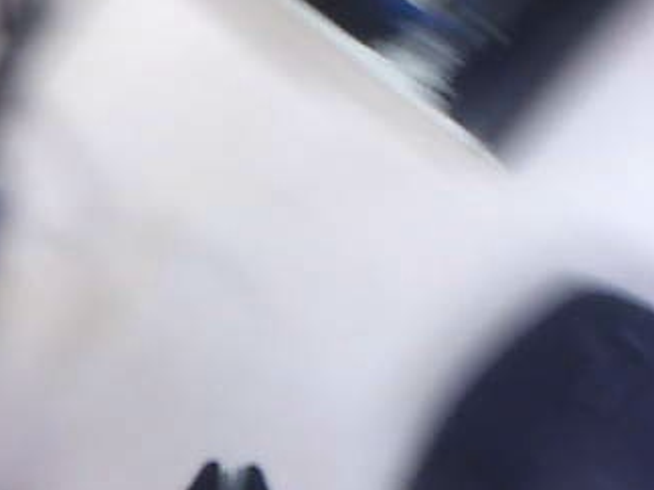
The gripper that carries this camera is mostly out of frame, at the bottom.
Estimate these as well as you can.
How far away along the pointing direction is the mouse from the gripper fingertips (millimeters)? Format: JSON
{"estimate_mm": 94}
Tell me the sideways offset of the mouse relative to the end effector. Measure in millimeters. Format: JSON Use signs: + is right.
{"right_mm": 69}
